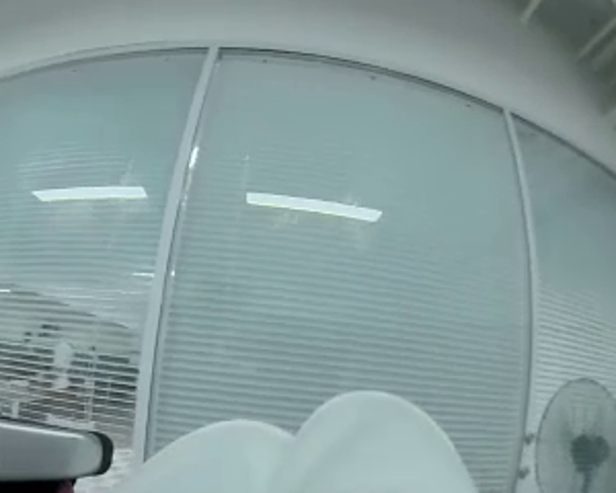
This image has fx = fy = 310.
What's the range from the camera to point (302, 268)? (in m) 0.801
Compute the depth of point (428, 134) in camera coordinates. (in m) 1.046
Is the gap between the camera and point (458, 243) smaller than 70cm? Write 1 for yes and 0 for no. 0
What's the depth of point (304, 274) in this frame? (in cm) 79.6
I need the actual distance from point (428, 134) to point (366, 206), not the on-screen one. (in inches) 14.9
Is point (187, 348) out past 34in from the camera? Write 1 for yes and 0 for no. 0
